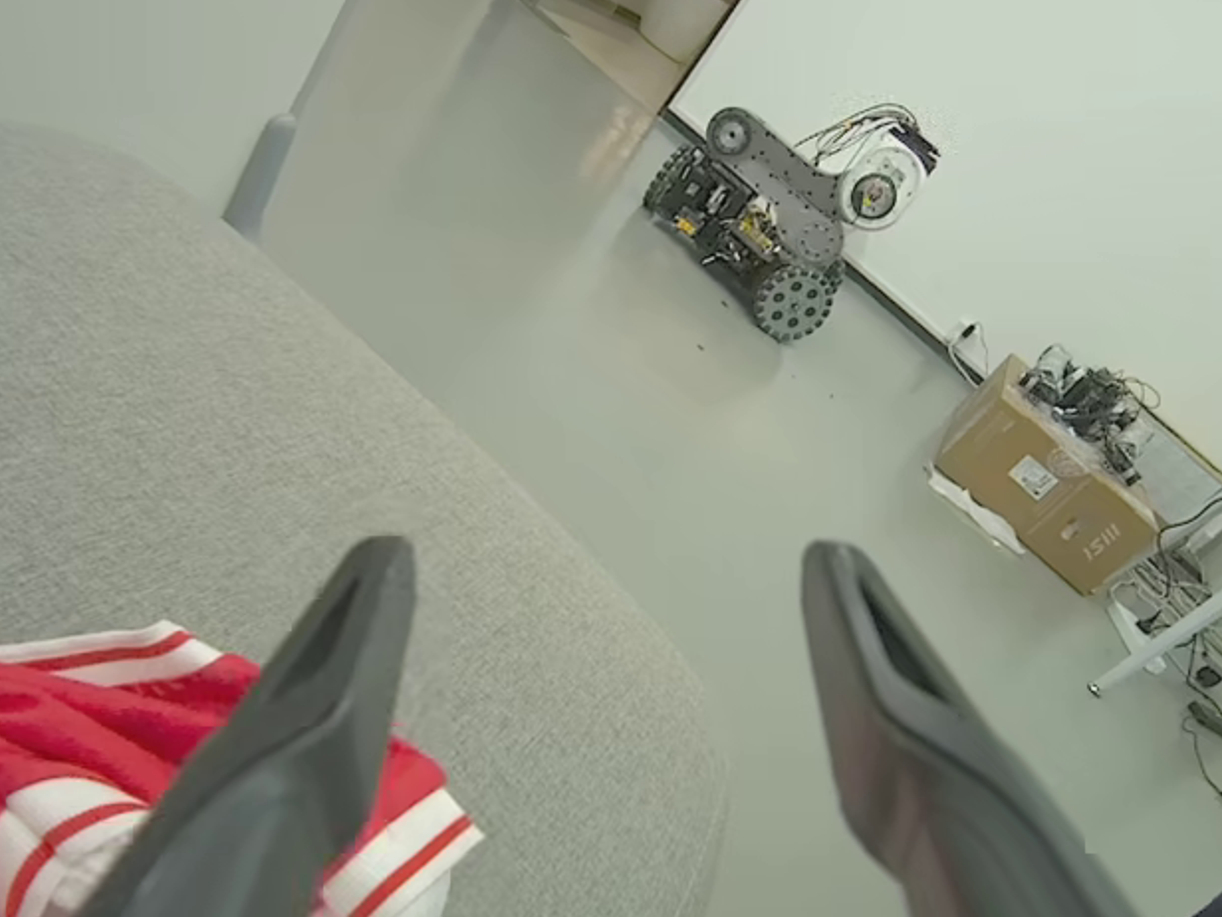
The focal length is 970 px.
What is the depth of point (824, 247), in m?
2.46
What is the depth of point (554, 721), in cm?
40.1
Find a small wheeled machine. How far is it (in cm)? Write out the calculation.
Pixel: (758, 201)
Opposite edges: (713, 273), (880, 106)
Size in pixels = sqrt((880 - 713)^2 + (273 - 106)^2) = 236 px
Physical size ≈ 58.4 cm
Depth = focal length * physical size / size in pixels = 970 * 58.4 / 236 = 240.0 cm
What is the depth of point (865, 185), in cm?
243.8
